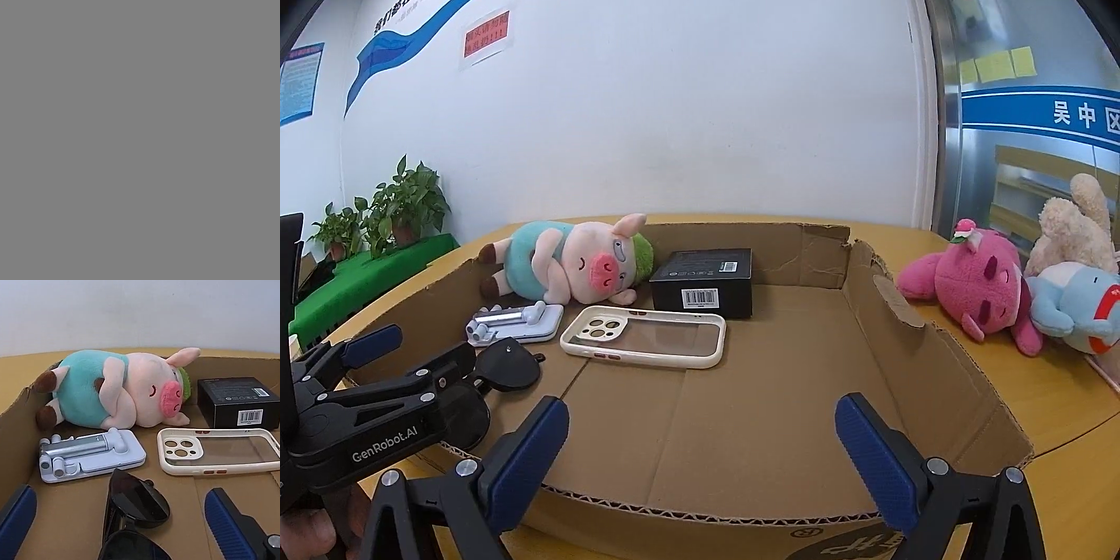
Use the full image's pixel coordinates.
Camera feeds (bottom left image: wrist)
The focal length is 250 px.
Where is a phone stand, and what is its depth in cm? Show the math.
Pixel: (88, 455)
Edge pixels: (38, 461), (141, 446)
Apparent span = sqrt((141 - 38)^2 + (461 - 446)^2) = 104 px
Physical span ≈ 10.6 cm
Distance from the camera = focal length * physical span / apparent span = 250 * 10.6 / 104 = 25.5 cm
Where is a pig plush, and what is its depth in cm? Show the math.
Pixel: (118, 390)
Edge pixels: (119, 354), (121, 429)
Apparent span = sqrt((121 - 119)^2 + (429 - 354)^2) = 75 px
Physical span ≈ 9.0 cm
Distance from the camera = focal length * physical span / apparent span = 250 * 9.0 / 75 = 30.0 cm
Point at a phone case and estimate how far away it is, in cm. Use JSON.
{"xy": [219, 451], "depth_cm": 26.7}
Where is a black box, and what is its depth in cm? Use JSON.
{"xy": [240, 402], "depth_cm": 27.9}
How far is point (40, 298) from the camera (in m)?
0.76
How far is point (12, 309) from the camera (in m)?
0.78
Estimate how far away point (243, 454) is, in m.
0.26
